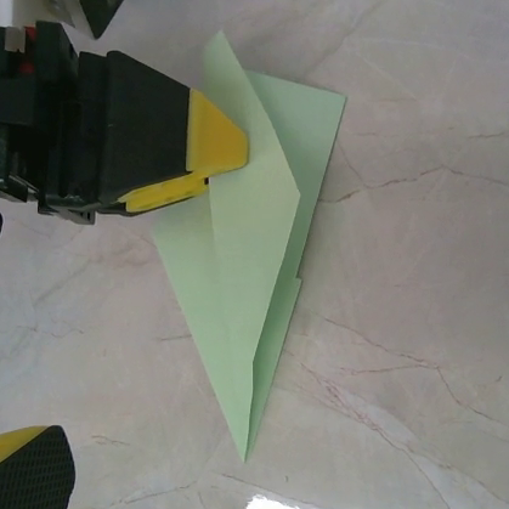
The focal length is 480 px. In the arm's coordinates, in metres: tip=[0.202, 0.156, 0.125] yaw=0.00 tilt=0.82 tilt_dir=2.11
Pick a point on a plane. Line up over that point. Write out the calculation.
Plane: pixel (247, 280)
Spot straight below the gripper: (440, 410)
Error right in the image ≈ -0.092 m
Error up in the image ≈ 0.062 m
Image right, in the arm's axes = (cos(yaw), sin(yaw)) = (cos(0.00), sin(0.00)) = (1.000, 0.000)
Image up, in the arm's axes = (-sin(yaw), cos(yaw)) = (0.000, 1.000)
Move = error right × image right + error up × image up = -0.092 × (1.000, 0.000) + 0.062 × (0.000, 1.000) = (-0.092, 0.062) m
Goal = tip + move = (0.202, 0.156) + (-0.092, 0.062) = (0.110, 0.218) m
Distance to move = √((-0.092)² + 0.062²) = 0.111 m
Lined up before the move (within 0.02 m)? 0.111 ≥ 0.02, so no
